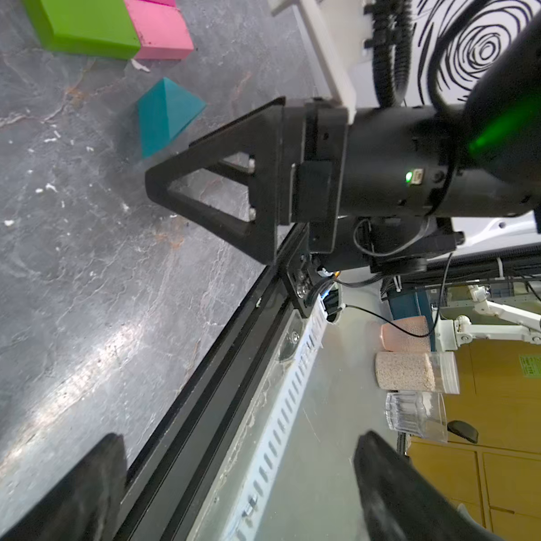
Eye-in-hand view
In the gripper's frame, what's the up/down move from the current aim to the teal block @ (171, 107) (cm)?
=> 8.9 centimeters up
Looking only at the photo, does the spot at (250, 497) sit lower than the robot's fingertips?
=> Yes
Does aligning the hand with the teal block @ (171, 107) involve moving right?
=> No
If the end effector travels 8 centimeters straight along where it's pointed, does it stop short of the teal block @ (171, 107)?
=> Yes
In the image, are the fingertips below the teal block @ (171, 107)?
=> Yes
